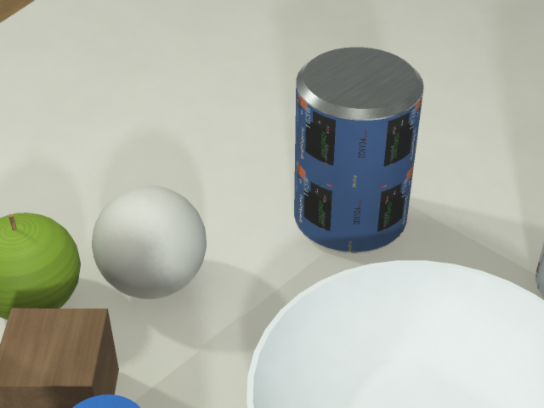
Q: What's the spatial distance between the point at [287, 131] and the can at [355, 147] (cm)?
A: 17 cm
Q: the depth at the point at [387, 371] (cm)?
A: 48 cm
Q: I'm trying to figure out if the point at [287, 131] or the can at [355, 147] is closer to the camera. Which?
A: the can at [355, 147]
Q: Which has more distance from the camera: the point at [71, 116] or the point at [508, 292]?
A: the point at [71, 116]
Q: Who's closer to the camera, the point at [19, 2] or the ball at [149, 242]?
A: the ball at [149, 242]
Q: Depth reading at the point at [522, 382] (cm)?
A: 47 cm
